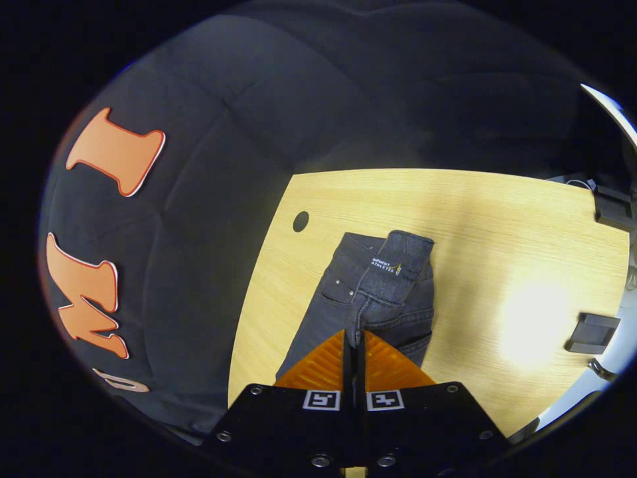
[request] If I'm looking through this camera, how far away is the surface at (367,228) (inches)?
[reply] 14.7in
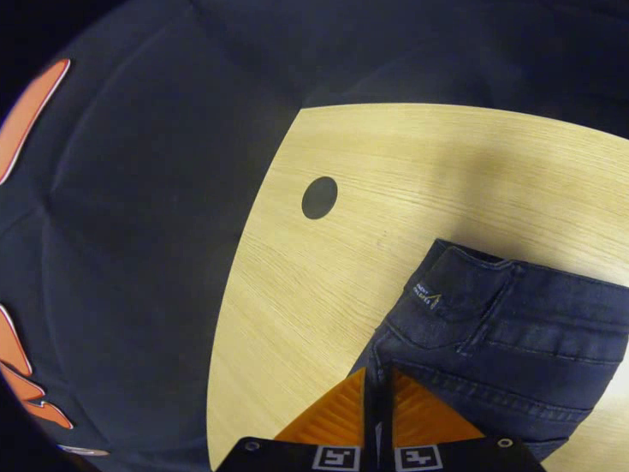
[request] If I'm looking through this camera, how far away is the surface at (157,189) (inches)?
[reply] 12.6in
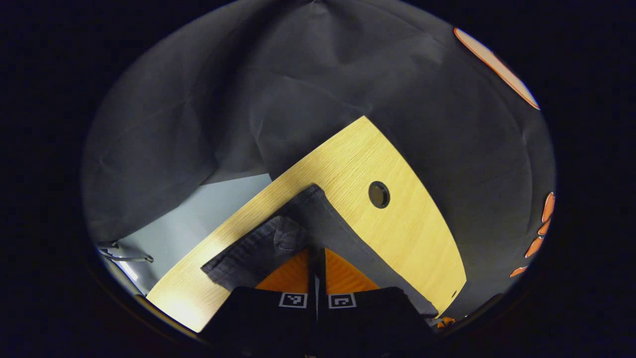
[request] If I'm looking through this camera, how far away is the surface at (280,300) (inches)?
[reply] 2.4in
